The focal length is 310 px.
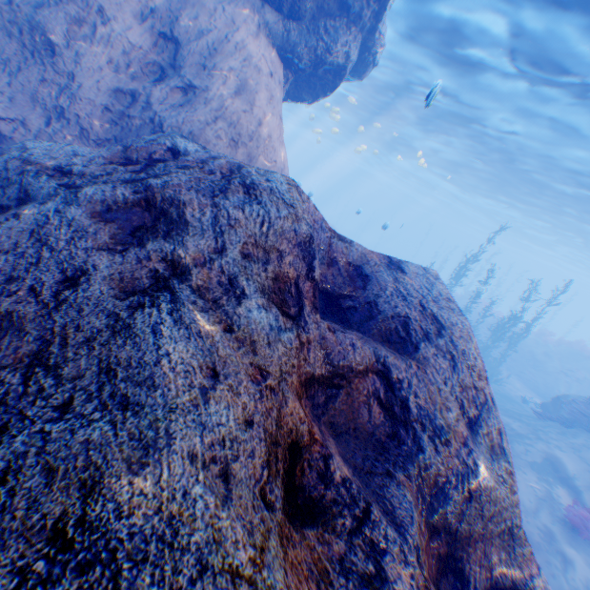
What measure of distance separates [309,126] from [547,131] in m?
37.0

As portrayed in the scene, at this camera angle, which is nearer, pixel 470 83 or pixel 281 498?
pixel 281 498

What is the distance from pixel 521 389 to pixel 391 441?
24194 mm

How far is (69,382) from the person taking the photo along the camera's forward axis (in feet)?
5.45

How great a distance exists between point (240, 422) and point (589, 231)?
3675cm

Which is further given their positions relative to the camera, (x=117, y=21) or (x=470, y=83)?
(x=470, y=83)

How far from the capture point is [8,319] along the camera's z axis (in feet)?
6.76

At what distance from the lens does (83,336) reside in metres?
1.94

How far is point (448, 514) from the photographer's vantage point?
9.12 feet

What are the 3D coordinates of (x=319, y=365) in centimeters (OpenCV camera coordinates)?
(24, 69, 297)

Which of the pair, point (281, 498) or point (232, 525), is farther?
point (281, 498)

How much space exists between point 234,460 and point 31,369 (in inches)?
49.6

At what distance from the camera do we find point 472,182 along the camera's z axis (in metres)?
30.8

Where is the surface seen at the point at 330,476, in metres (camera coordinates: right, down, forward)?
(0.25, 1.30, 2.18)

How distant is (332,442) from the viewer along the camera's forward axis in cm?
257

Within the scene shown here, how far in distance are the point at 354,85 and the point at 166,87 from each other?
19.1 metres

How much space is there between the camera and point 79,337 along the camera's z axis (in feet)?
6.34

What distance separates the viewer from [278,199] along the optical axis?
362cm

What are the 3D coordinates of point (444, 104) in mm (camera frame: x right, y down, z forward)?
(8467, -10798, 17492)

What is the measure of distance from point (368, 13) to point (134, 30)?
568cm

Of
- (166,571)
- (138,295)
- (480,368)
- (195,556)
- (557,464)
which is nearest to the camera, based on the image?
(166,571)

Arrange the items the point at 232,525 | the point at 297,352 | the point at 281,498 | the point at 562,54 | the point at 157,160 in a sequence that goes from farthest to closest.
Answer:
the point at 562,54
the point at 157,160
the point at 297,352
the point at 281,498
the point at 232,525

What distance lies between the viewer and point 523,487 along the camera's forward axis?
1011 centimetres
